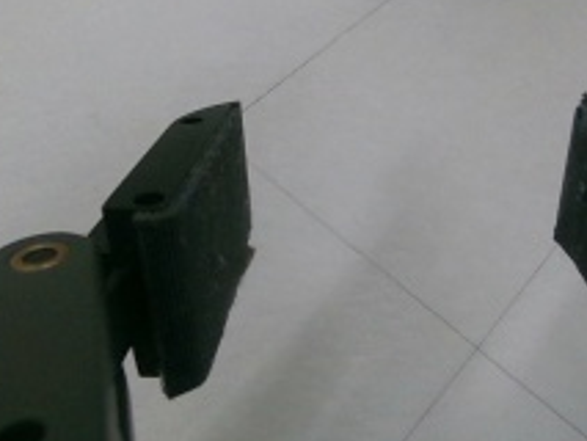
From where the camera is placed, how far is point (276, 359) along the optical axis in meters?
0.142

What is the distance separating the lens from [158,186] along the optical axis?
0.084m

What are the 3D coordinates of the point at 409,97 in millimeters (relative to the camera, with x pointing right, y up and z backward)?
(35, 37, -178)

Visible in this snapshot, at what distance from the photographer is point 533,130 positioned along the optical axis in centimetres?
17.0

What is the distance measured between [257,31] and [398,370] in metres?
0.116

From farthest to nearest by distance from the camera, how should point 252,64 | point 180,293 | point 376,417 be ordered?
point 252,64
point 376,417
point 180,293

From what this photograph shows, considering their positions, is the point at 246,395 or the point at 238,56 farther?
the point at 238,56

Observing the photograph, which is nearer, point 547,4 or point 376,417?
point 376,417

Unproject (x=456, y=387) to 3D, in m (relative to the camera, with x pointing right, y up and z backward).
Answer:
(0.038, -0.039, -0.136)

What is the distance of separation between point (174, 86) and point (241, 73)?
0.066 ft

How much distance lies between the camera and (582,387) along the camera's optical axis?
134 mm

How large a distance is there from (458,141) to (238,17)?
0.083m

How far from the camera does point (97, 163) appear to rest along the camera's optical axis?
171 millimetres

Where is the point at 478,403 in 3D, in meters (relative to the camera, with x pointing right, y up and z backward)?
(0.043, -0.042, -0.134)

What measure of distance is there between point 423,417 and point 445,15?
13.0 cm

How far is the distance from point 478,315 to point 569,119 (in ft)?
0.232

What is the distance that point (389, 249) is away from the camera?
0.505 ft

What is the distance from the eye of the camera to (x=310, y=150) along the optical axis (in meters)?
0.170

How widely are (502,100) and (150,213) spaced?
132 millimetres

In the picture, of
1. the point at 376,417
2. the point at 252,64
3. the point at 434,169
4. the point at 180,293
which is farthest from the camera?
the point at 252,64

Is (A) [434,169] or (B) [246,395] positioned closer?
(B) [246,395]

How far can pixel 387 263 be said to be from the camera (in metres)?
0.152

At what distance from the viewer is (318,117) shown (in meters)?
0.176
